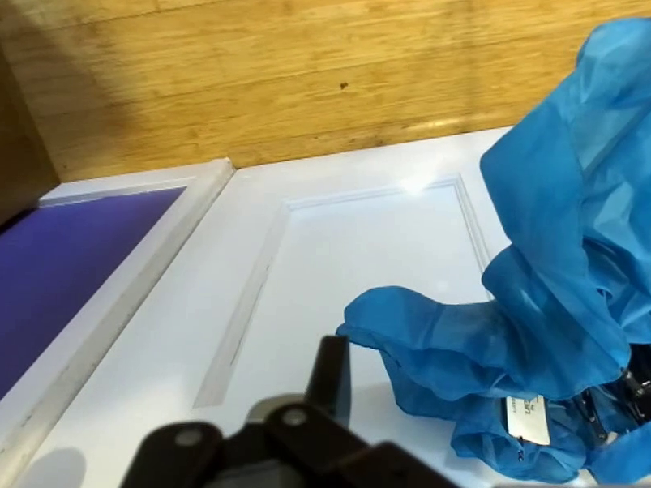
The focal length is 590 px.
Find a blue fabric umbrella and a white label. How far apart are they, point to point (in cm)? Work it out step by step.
Blue fabric umbrella: at (644, 170), depth: about 32.2 cm
White label: at (525, 411), depth: about 38.6 cm
Difference in the image plane: about 15.2 cm
Depth difference = 38.6 - 32.2 = 6.4 cm
Straight-line distance = sqrt(difference in the image plane^2 + depth difference^2) = sqrt(15.2^2 + 6.4^2) = 16.5 cm
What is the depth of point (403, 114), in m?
1.192
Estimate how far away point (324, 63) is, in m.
1.135
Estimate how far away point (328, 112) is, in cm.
118.1
